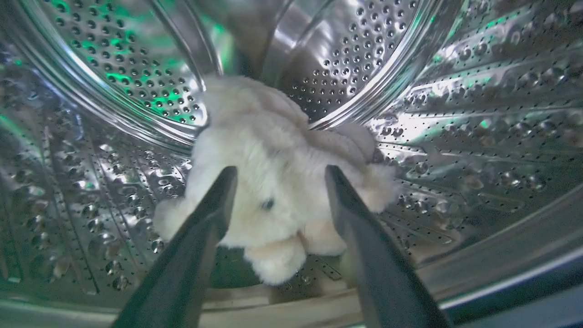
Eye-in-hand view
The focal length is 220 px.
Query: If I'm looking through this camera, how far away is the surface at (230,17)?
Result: Around 0.253 m
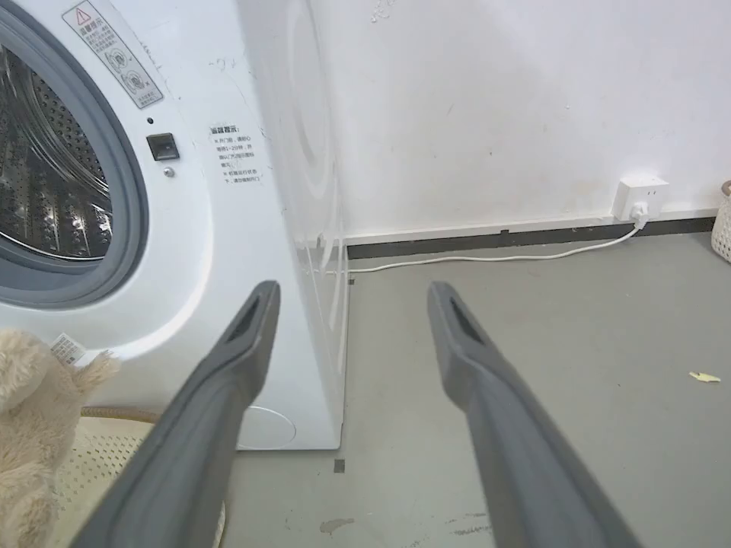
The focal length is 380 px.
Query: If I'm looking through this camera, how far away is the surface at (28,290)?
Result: Around 0.403 m
